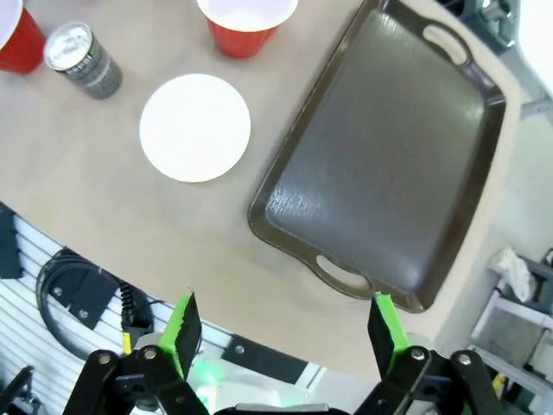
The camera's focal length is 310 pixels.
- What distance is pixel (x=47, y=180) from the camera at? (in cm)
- The camera is 32 cm from pixel (x=47, y=180).
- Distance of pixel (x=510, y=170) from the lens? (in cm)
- Maybe 143 cm.
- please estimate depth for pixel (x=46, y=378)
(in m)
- Depth: 0.47 m.
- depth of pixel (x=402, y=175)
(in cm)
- 39 cm from the camera.
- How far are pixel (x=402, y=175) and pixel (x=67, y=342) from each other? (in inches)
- Close to 25 in.
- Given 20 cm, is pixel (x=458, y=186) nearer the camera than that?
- no
